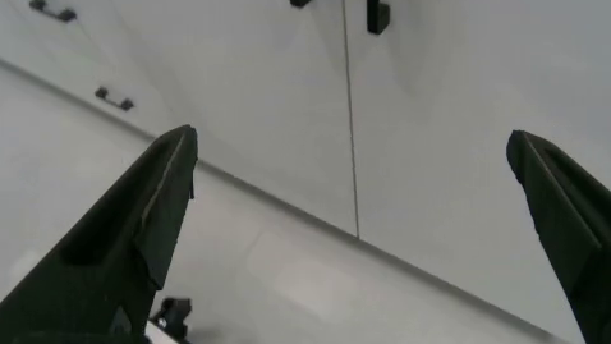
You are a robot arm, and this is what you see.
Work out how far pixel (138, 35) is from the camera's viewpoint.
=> approx. 0.654 metres
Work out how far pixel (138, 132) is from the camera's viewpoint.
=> approx. 1.149 metres
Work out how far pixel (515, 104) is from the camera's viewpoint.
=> approx. 0.368 metres
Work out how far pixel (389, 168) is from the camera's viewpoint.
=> approx. 0.556 metres
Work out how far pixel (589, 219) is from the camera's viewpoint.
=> approx. 0.087 metres
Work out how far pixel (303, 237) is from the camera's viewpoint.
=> approx. 0.912 metres
